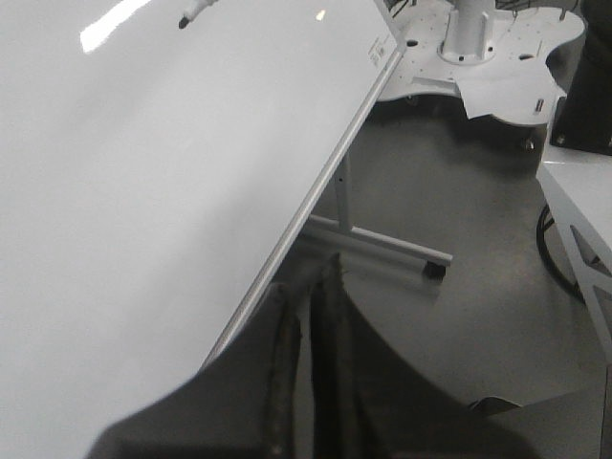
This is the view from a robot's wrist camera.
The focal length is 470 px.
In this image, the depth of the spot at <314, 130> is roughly 58 cm.
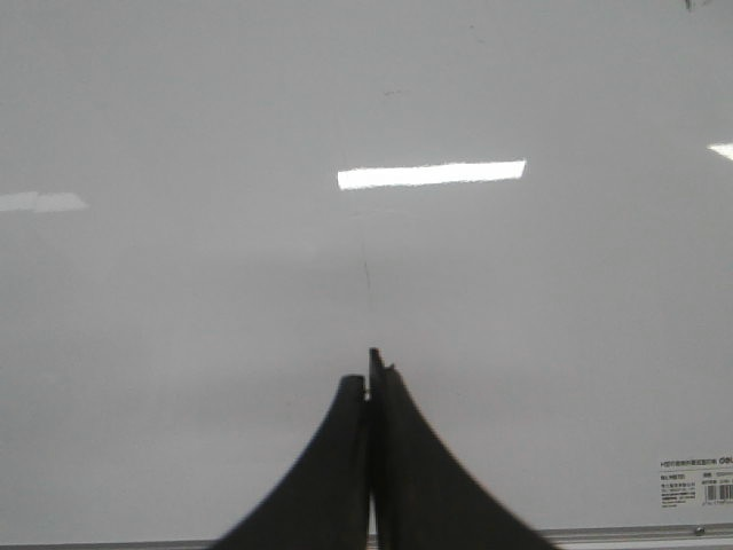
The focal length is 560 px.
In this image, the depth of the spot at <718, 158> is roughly 30 cm.
